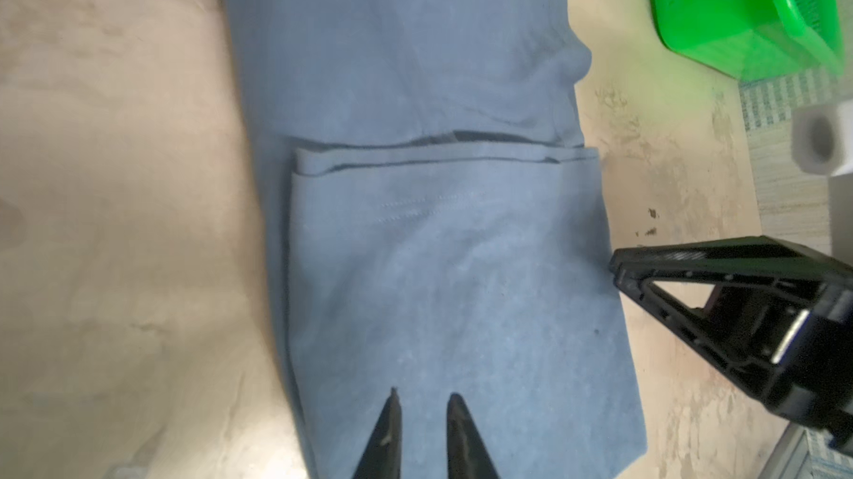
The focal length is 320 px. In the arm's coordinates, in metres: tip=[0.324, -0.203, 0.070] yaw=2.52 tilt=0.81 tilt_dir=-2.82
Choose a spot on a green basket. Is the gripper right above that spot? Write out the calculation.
Green basket: pixel (743, 8)
Spot straight below the gripper: (364, 374)
Gap right in the picture: about 0.332 m
Gap up in the picture: about 0.263 m
Picture right, in the arm's axes = (cos(yaw), sin(yaw)) = (cos(2.52), sin(2.52)) = (-0.813, 0.582)
Picture up, in the arm's axes = (-sin(yaw), cos(yaw)) = (-0.582, -0.813)
Move = gap right * picture right + gap up * picture up = 0.332 * (-0.813, 0.582) + 0.263 * (-0.582, -0.813) = (-0.423, -0.021) m
Target = tip + move = (0.324, -0.203) + (-0.423, -0.021) = (-0.099, -0.224) m
Distance to move = sqrt((-0.423)^2 + (-0.021)^2) = 0.424 m
Lined up (within 0.02 m)? 0.424 >= 0.02, so no
